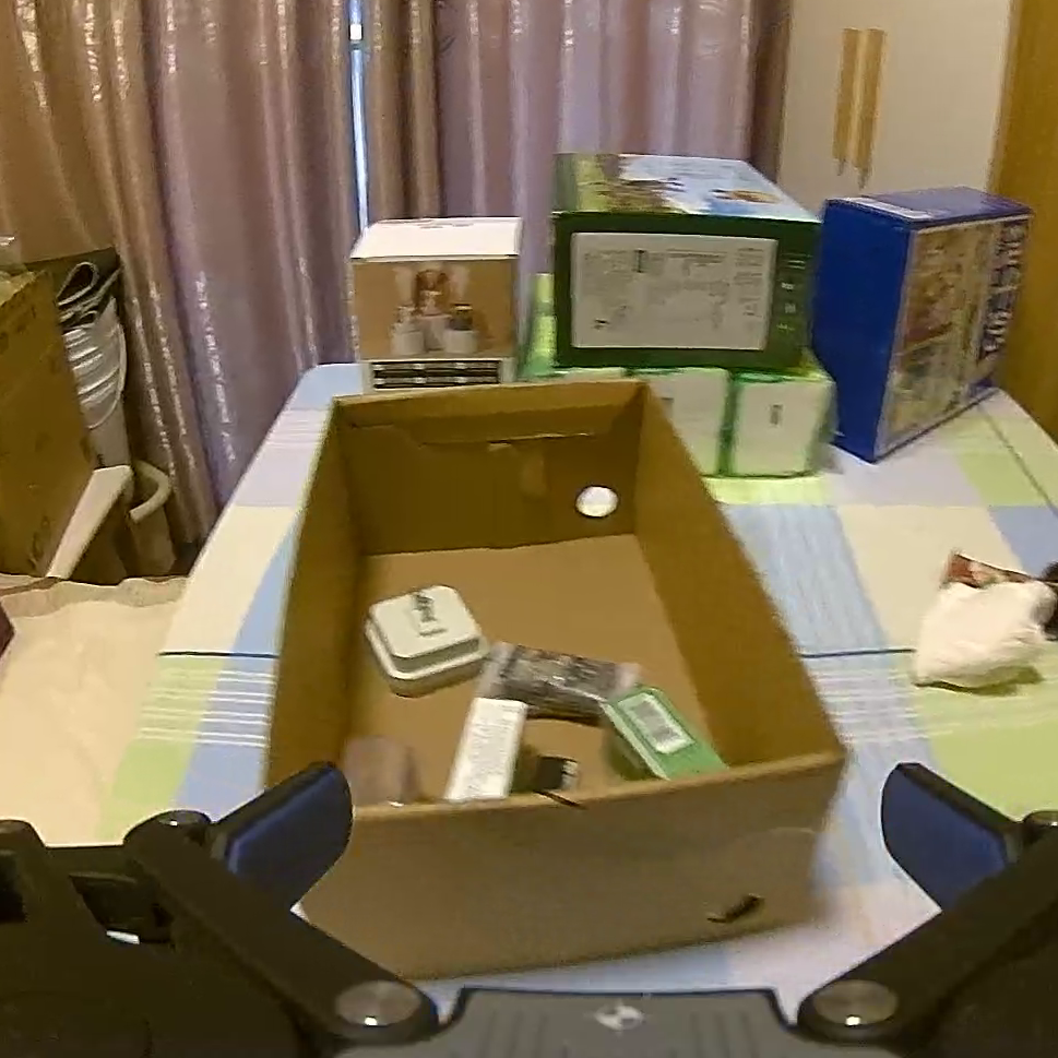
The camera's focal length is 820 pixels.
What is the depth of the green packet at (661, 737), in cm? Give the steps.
Actual span ≈ 3.7 cm
Opposite edges: (627, 768), (684, 718)
Apparent span = √((684 − 627)² + (768 − 718)²) = 76 px
Depth = focal length × actual span / apparent span = 820 × 3.7 / 76 = 39.9 cm
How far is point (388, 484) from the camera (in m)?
0.547
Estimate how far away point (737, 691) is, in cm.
40.5
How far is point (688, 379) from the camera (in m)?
0.631
